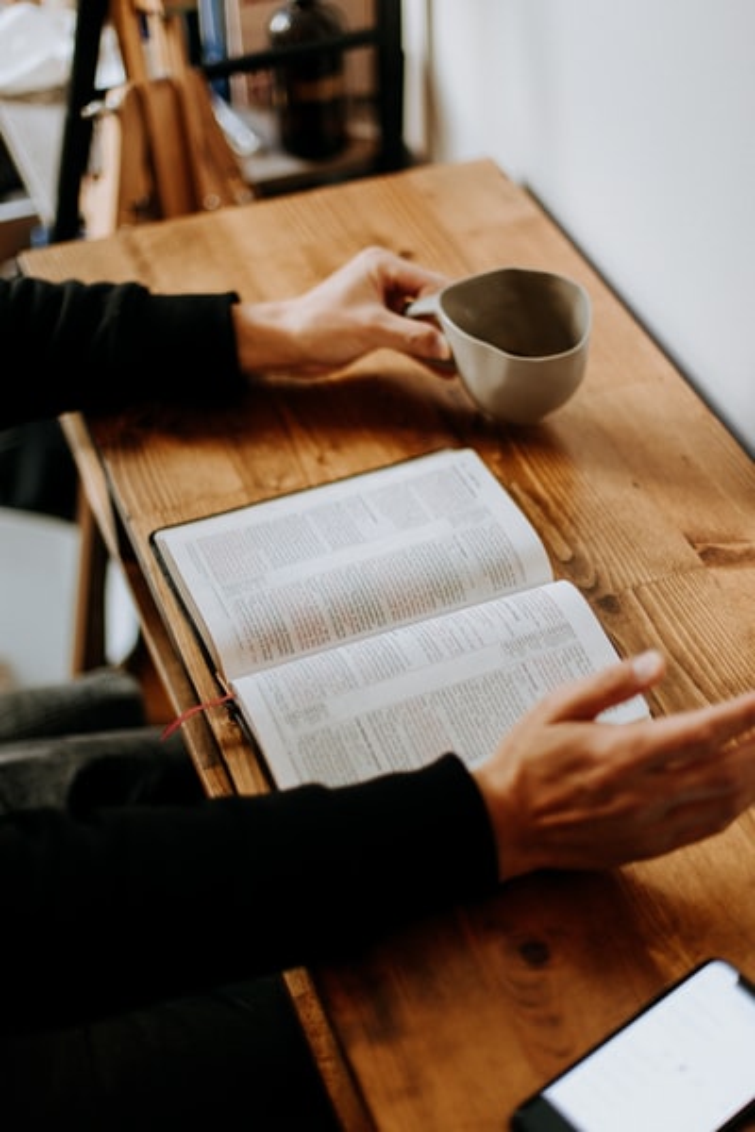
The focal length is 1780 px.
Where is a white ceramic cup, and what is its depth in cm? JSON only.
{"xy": [514, 338], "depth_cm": 111.6}
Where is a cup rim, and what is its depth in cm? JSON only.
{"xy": [523, 272], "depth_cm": 109.0}
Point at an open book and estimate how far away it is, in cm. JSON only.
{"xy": [384, 619], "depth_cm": 97.8}
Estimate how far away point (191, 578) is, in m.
0.991
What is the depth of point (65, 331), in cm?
112.4
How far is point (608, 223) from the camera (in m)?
1.227
